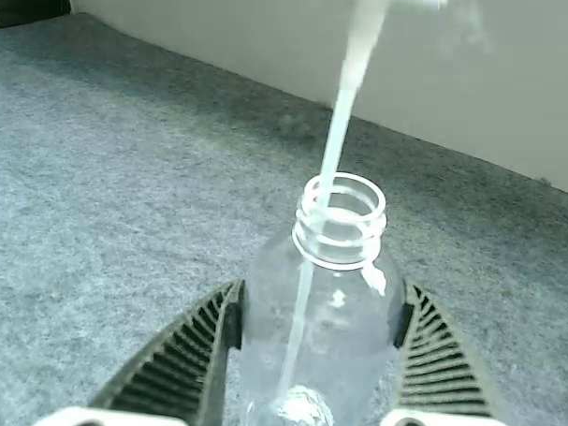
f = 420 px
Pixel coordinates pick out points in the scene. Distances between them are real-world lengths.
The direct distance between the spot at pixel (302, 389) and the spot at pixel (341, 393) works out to 0.011 meters.
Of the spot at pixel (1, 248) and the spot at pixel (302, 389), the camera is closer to the spot at pixel (302, 389).
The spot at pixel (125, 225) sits 0.301 meters from the camera.
